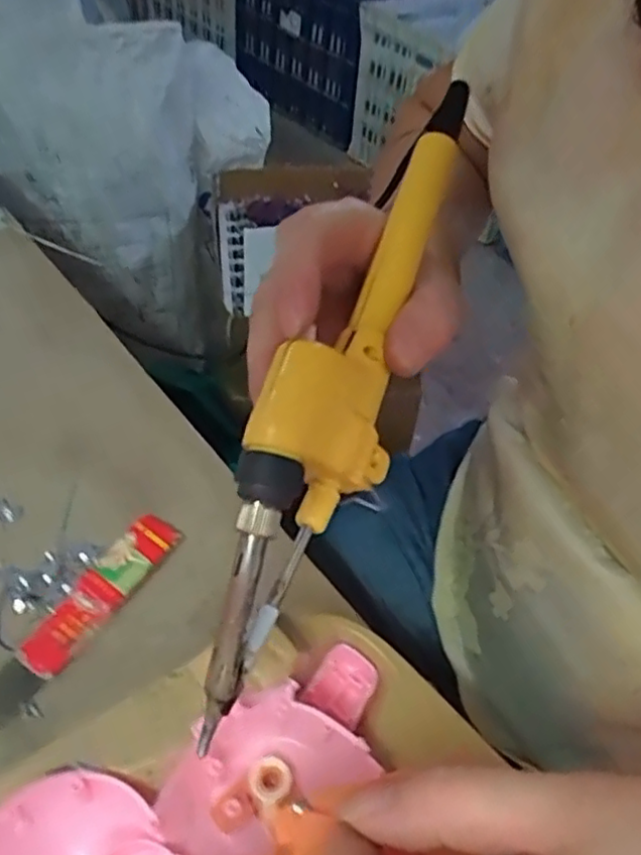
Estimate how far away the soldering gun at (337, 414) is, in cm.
21.0
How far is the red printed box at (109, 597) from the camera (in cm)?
30.0
